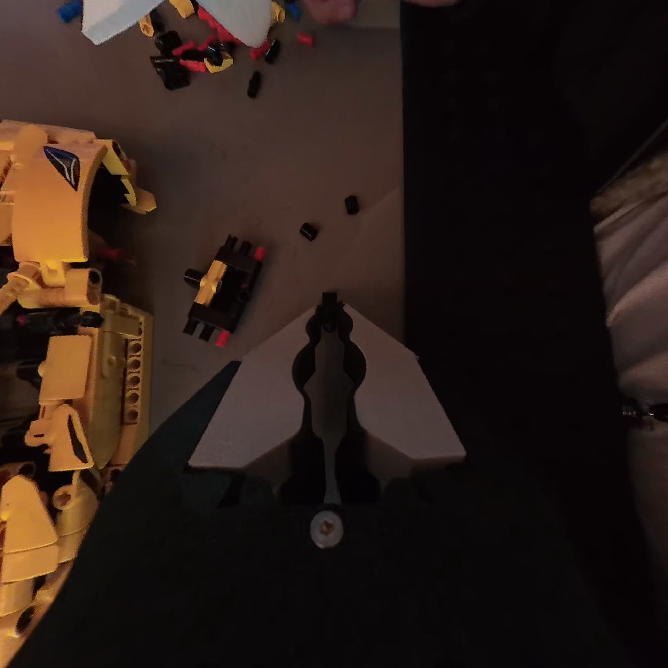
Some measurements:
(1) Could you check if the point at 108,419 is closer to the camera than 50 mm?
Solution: No.
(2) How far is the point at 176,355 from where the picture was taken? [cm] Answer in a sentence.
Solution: From the lens, the point at 176,355 is about 14.7 cm away.
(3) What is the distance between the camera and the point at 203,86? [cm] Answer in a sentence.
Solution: In this image, the depth of the point at 203,86 is roughly 17.7 cm.
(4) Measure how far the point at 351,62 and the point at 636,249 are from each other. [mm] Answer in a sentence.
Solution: The straight-line distance between the point at 351,62 and the point at 636,249 is 203 mm.
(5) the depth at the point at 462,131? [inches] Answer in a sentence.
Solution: The depth of the point at 462,131 is 6.3 in.
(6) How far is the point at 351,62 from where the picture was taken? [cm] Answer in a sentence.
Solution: Along the camera's viewing axis, the point at 351,62 is 18.8 cm out.
